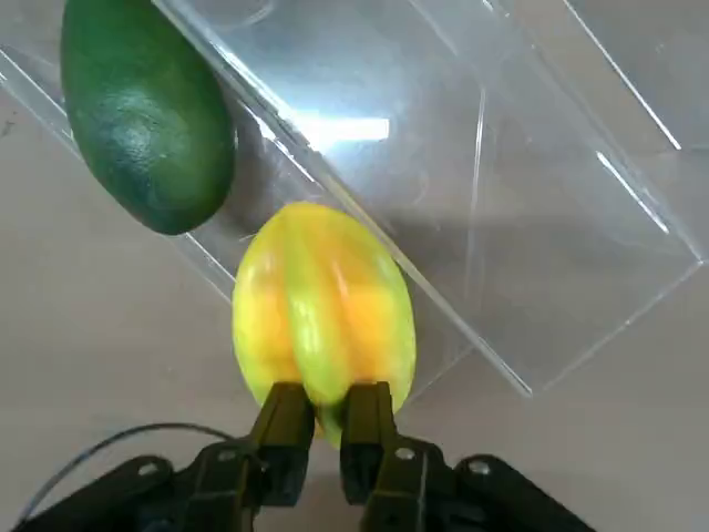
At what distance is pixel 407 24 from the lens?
0.21 m

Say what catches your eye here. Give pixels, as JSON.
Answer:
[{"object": "clear ridged acrylic display platform", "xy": [532, 223]}]

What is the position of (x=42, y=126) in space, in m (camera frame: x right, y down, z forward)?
(-0.168, -0.077, 0.227)

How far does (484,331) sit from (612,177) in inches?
4.28

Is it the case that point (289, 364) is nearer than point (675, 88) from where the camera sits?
Yes

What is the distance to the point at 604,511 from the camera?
274mm

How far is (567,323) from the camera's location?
0.25 metres

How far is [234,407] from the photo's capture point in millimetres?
260

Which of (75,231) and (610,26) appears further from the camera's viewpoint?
(75,231)

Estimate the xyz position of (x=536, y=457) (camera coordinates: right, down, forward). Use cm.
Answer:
(11.2, 11.7, 26.6)

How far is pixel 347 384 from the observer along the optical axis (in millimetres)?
142

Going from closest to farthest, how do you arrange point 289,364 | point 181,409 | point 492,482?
point 492,482 < point 289,364 < point 181,409

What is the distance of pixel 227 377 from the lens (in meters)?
0.26

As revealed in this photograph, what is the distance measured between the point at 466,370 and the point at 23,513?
0.982 ft

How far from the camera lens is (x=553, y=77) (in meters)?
0.22

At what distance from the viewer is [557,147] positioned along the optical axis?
22.7 cm

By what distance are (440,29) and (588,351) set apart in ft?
0.65
